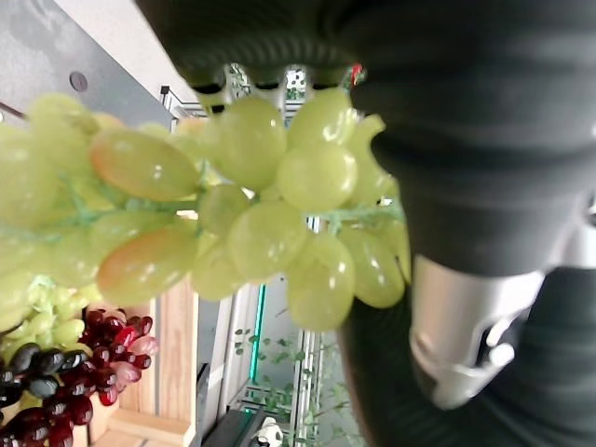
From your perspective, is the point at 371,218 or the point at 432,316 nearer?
the point at 432,316

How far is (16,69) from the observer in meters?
0.280

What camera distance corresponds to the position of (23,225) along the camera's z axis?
0.321 feet

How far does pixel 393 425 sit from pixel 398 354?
0.022 metres

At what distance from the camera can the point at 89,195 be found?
4.10 inches

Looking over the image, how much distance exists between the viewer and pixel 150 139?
9.9 centimetres

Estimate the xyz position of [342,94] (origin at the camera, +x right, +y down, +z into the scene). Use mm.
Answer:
(14, -56, 112)

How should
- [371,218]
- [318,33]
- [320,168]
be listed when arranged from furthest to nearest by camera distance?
[371,218] > [320,168] > [318,33]

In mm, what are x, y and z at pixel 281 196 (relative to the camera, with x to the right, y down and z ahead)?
(-8, -15, 101)

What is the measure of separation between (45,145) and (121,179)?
0.096ft

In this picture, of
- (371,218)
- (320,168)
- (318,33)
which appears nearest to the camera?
(318,33)

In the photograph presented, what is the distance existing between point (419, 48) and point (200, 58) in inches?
2.43

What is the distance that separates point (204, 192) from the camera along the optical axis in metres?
0.109

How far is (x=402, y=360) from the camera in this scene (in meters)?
0.094

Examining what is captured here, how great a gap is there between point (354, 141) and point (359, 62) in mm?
51

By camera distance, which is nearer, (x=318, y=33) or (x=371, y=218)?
(x=318, y=33)

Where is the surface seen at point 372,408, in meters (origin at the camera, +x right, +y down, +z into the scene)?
(0.022, 0.056, 0.097)

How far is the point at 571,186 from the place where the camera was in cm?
5.1

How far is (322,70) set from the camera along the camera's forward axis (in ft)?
0.333

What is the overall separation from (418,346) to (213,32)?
9.7 centimetres

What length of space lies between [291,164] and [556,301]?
83 millimetres

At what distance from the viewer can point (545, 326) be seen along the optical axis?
77mm
